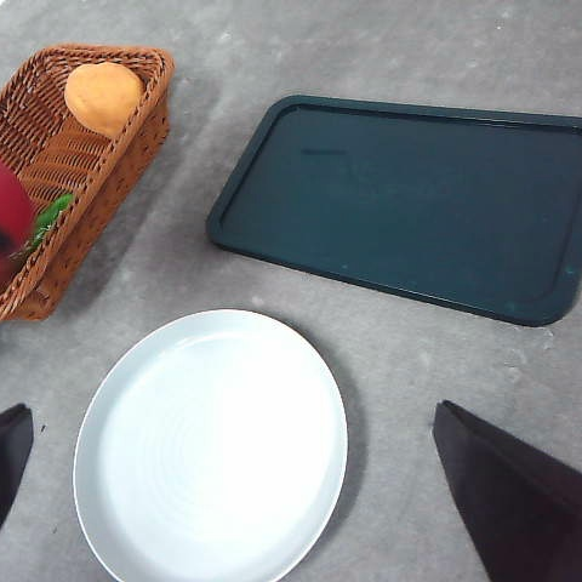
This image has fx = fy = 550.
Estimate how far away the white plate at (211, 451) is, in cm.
36.9
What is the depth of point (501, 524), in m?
0.097
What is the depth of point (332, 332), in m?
0.372
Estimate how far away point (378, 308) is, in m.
0.369
